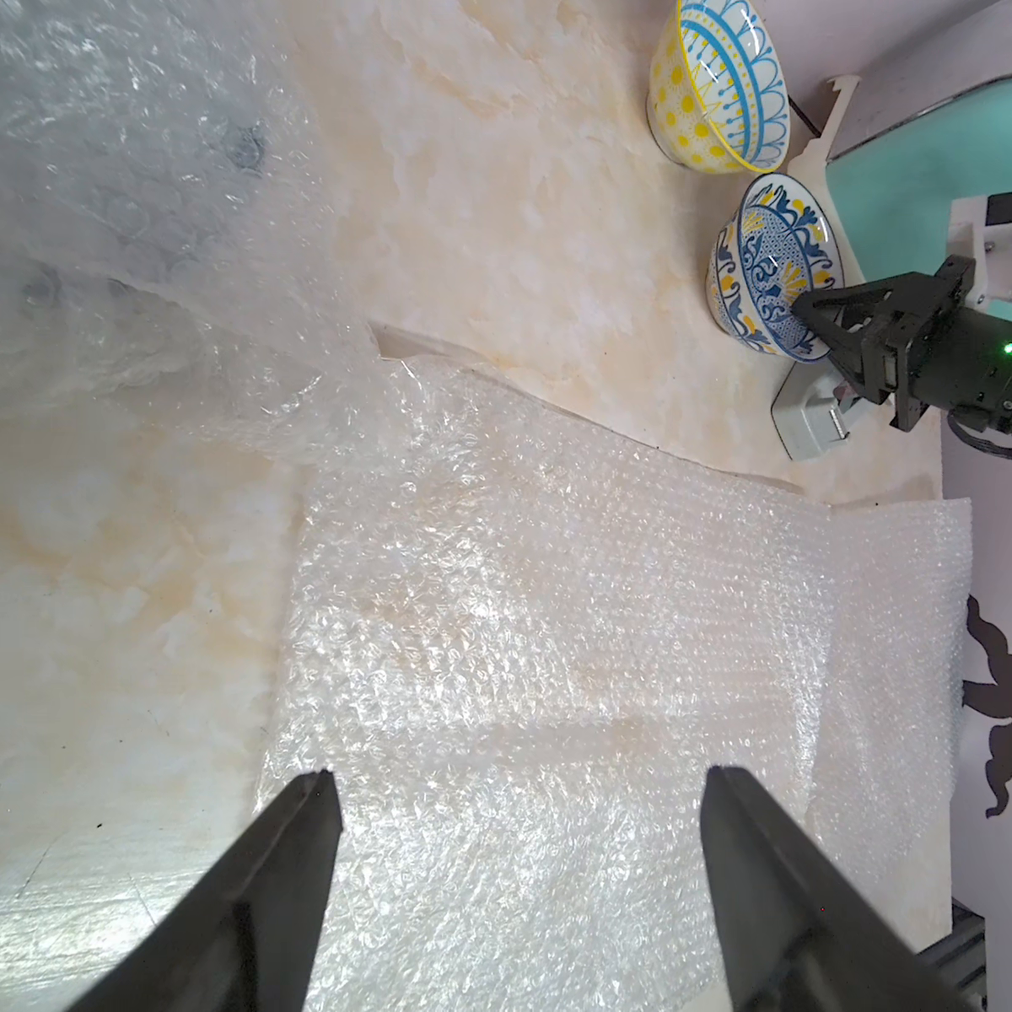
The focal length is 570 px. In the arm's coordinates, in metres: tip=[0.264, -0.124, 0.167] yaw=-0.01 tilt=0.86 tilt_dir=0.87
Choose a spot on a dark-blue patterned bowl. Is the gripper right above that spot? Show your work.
Dark-blue patterned bowl: pixel (772, 263)
Spot straight below the gripper: (274, 686)
Error right in the picture ≈ 0.318 m
Error up in the picture ≈ 0.249 m
Picture right, in the arm's axes = (cos(yaw), sin(yaw)) = (cos(-0.01), sin(-0.01)) = (1.000, -0.010)
Picture up, in the arm's axes = (-sin(yaw), cos(yaw)) = (0.010, 1.000)
Move = error right × picture right + error up × picture up = 0.318 × (1.000, -0.010) + 0.249 × (0.010, 1.000) = (0.320, 0.246) m
New position = tip + move = (0.264, -0.124) + (0.320, 0.246) = (0.584, 0.122) m
Distance to move = √(0.320² + 0.246²) = 0.404 m
Lined up (within 0.02 m)? 0.404 ≥ 0.02, so no
